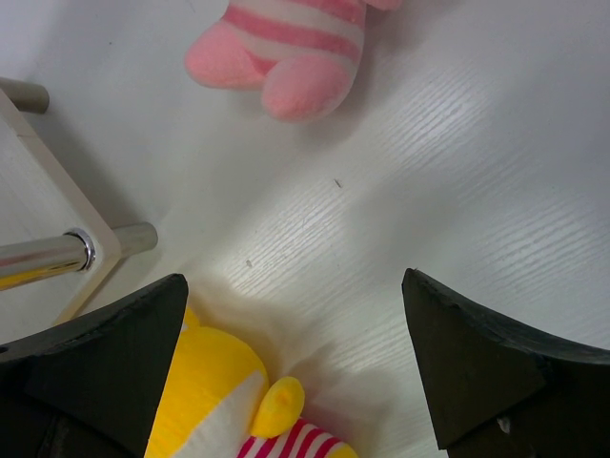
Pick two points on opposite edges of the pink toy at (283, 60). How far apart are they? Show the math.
Real size: about 9.4 cm
Opposite edges: (185, 60), (359, 60)
Apparent size = 359 - 185 = 174 px
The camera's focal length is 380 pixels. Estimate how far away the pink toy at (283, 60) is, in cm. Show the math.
Distance from the camera = focal length * real size / apparent size = 380 * 9.4 / 174 = 20.5 cm
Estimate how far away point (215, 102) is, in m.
0.277
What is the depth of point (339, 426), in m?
0.283
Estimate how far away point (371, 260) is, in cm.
25.7
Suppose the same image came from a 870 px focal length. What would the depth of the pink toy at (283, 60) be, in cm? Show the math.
Distance from the camera = focal length * real size / apparent size = 870 * 9.4 / 174 = 47.0 cm
